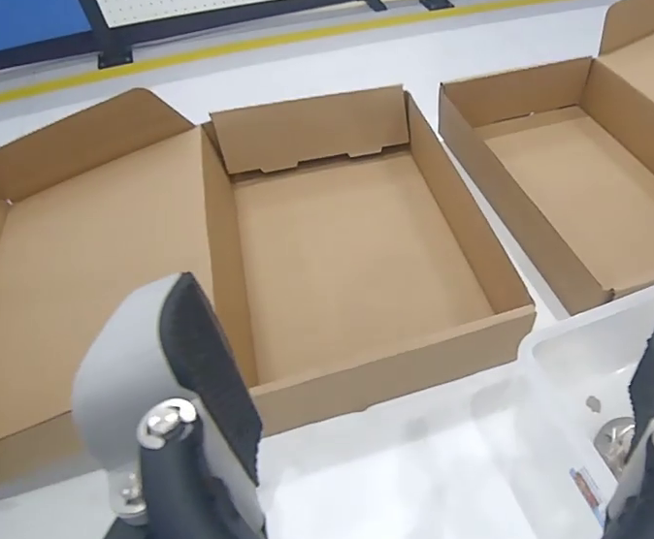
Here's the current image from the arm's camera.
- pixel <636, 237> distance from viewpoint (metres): 0.412
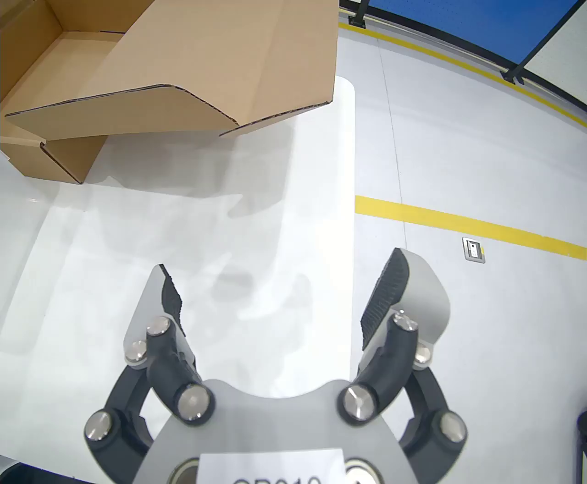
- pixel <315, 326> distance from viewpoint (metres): 0.229
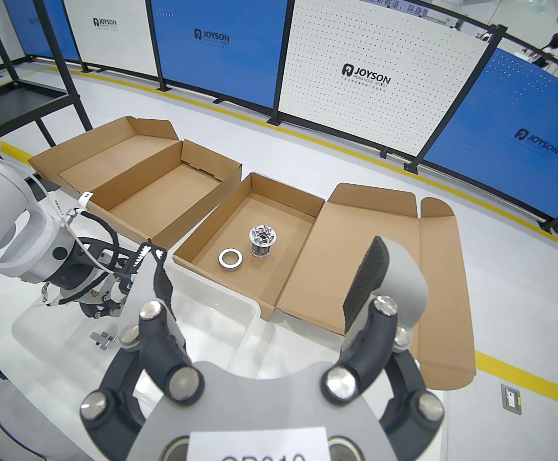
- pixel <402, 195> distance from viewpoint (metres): 0.419
